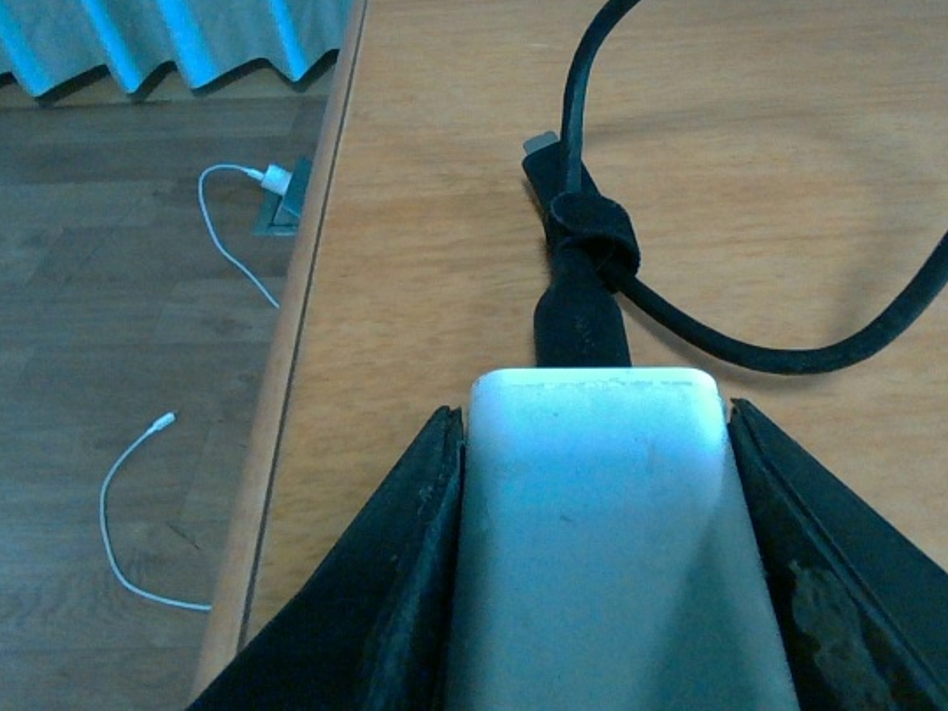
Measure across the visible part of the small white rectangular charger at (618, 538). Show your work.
Physical size ~ 3.4 cm
Endpoints: (460, 538), (754, 538)
Size in pixels = 754 - 460 = 294 px
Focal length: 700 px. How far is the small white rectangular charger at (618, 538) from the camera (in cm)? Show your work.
Depth = focal length * physical size / size in pixels = 700 * 3.4 / 294 = 8.1 cm
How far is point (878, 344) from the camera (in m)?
0.129
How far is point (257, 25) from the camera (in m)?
1.165
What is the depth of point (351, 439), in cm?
12.4
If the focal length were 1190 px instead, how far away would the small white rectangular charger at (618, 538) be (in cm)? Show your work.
Depth = focal length * physical size / size in pixels = 1190 * 3.4 / 294 = 13.8 cm
